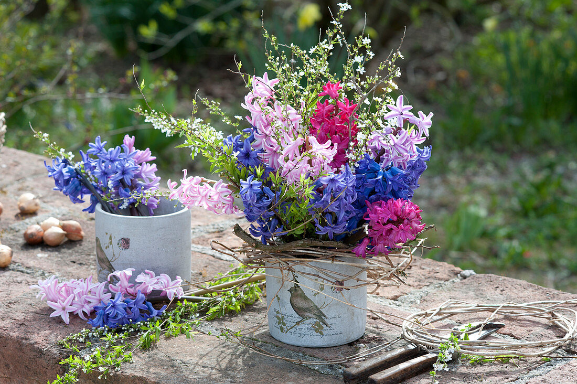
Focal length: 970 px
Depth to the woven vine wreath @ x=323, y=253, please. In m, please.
1.25 m
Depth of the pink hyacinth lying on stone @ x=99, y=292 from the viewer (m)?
1.36 m
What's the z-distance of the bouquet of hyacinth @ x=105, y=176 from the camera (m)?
1.40 m
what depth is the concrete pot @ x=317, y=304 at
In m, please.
1.28 m
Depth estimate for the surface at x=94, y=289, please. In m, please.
1.37 m
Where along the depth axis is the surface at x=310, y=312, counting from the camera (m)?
1.29 m
